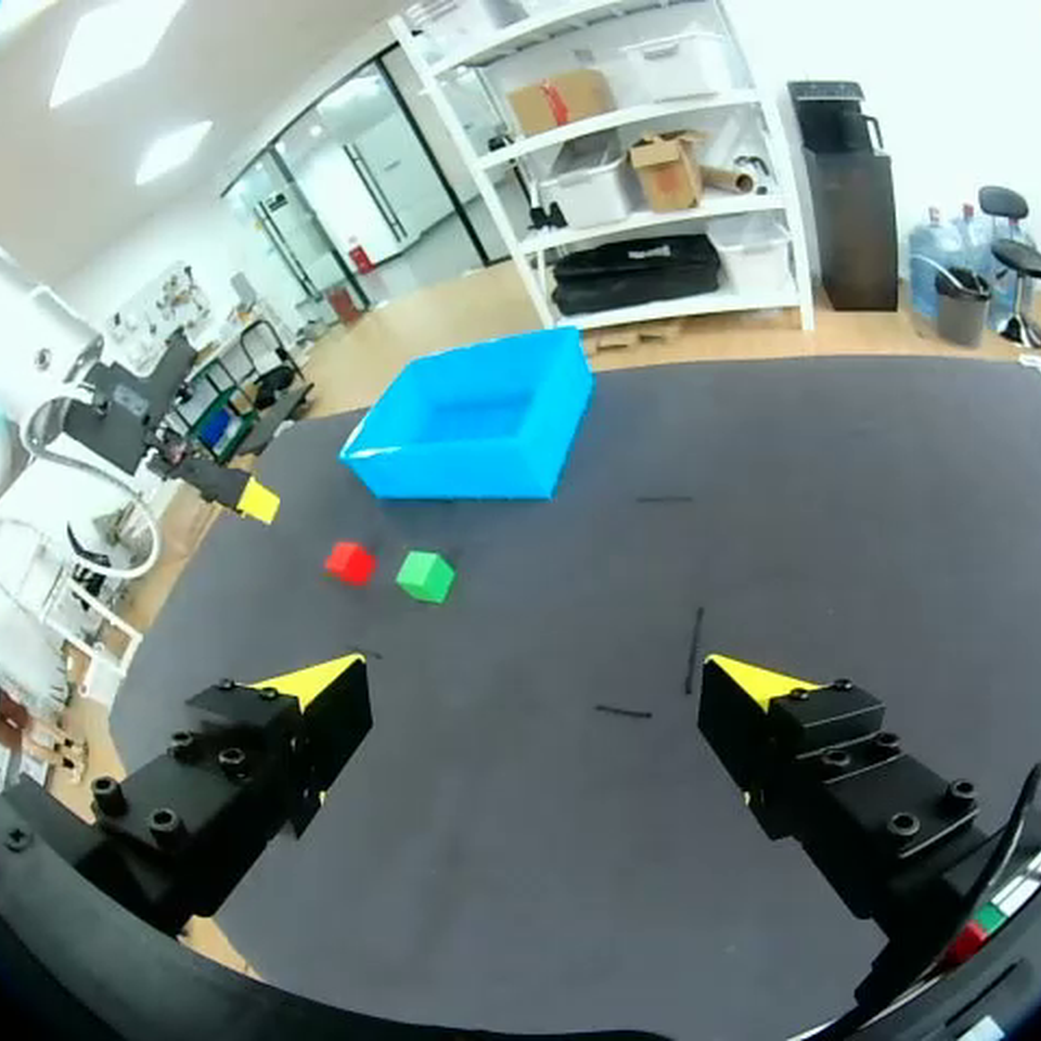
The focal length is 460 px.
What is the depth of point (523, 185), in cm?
266.3
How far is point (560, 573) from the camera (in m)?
0.34
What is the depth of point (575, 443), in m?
0.42
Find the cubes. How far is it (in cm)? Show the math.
Pixel: (421, 577)
Endpoints: (401, 564), (452, 589)
Span in the image = √((452 - 401)² + (589 - 564)²) = 57 px
Physical span ≈ 4.6 cm
Distance from the camera = focal length · physical span / span in the image = 460 · 4.6 / 57 = 37.1 cm
